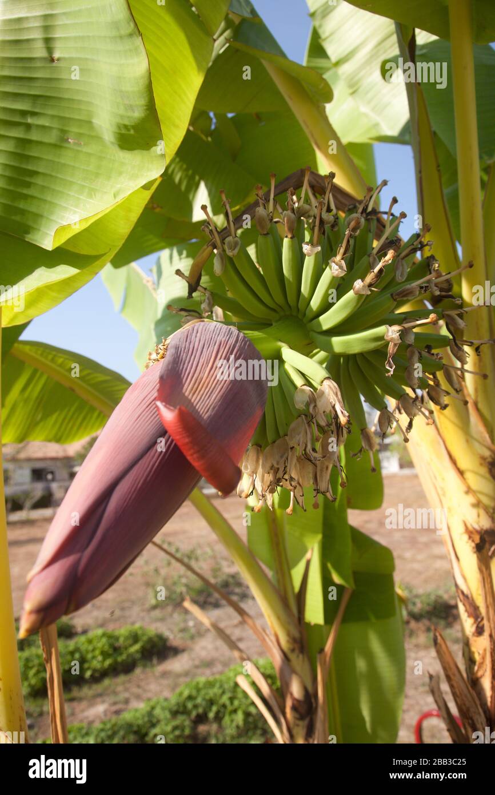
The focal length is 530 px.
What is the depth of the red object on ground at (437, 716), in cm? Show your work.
Opposite edges: (414, 736), (459, 718)
Actual span ≈ 15.9 cm
Span in pixels = sqrt((459 - 414)^2 + (736 - 718)^2) = 48 px
Depth = focal length * actual span / span in pixels = 530 * 15.9 / 48 = 175.6 cm
